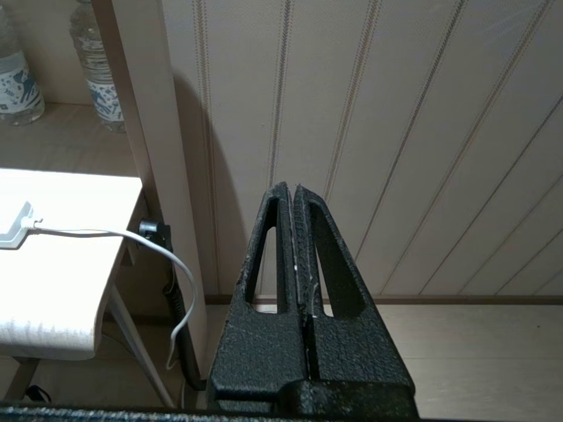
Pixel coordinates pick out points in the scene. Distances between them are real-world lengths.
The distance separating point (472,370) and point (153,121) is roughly 1.254 m.
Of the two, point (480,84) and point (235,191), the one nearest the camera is point (480,84).
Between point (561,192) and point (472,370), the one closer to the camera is point (561,192).
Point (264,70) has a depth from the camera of 0.603 m.
